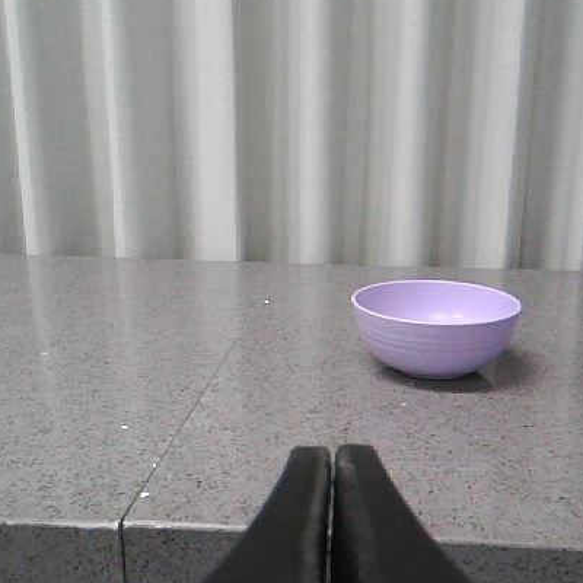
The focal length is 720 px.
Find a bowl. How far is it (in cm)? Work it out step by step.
Pixel: (436, 325)
Edge pixels: (360, 330), (513, 330)
Size in pixels = 513 − 360 = 153 px
Real size ≈ 11.5 cm
Depth = focal length × real size / size in pixels = 720 × 11.5 / 153 = 54.1 cm
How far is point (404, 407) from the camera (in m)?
0.52
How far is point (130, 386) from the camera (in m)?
0.55
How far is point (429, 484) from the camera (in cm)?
41.7
